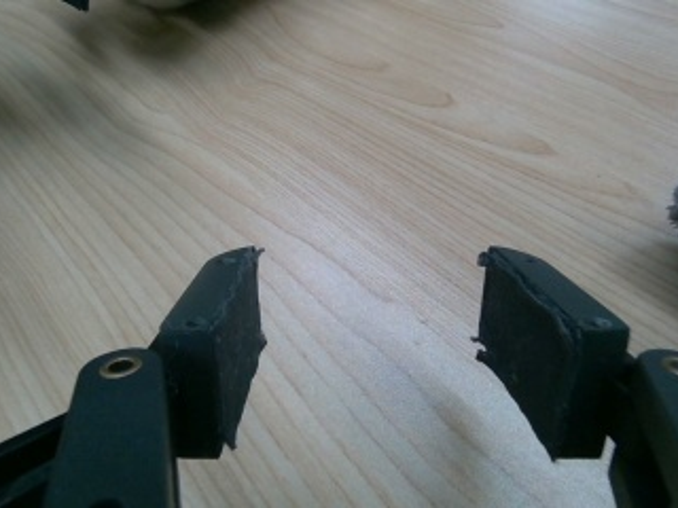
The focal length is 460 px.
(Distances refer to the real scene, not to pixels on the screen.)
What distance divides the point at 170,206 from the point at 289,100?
78 mm

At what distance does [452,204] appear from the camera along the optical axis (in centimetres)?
17.8

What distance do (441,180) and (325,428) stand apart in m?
0.105

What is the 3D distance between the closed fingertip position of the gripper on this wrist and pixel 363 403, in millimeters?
47

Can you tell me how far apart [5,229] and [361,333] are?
0.166 m

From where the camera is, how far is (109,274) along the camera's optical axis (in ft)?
0.588

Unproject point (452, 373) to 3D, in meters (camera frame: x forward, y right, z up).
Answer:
(0.143, 0.035, -0.037)

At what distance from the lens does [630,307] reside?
148mm

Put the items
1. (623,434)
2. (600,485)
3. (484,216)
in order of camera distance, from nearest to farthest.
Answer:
1. (623,434)
2. (600,485)
3. (484,216)

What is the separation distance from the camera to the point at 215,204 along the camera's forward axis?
19.3cm

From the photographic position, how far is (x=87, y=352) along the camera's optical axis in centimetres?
16.2

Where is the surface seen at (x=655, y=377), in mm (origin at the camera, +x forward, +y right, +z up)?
(63, 43, -17)

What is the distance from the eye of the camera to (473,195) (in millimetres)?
179

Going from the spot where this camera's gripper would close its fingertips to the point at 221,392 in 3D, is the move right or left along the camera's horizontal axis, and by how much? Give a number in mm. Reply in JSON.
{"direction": "left", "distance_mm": 26}

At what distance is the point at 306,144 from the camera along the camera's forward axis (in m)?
0.206

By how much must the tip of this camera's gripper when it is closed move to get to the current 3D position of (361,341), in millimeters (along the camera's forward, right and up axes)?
(39, 0, -20)

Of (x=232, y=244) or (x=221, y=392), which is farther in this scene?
(x=232, y=244)

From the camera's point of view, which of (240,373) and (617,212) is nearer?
(240,373)

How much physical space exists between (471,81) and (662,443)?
19.3 cm

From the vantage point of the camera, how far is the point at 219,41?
0.858 feet

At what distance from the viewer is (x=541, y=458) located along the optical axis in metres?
0.127

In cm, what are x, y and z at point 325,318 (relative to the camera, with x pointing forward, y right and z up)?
(15.8, -0.5, -2.2)

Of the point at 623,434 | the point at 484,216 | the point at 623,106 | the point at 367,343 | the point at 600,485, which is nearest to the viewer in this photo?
the point at 623,434

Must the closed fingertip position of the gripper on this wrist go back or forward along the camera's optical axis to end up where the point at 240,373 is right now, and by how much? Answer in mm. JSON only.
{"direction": "back", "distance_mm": 30}

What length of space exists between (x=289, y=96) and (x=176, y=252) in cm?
9.8

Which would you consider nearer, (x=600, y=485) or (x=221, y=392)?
(x=221, y=392)

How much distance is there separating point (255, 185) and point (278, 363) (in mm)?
81
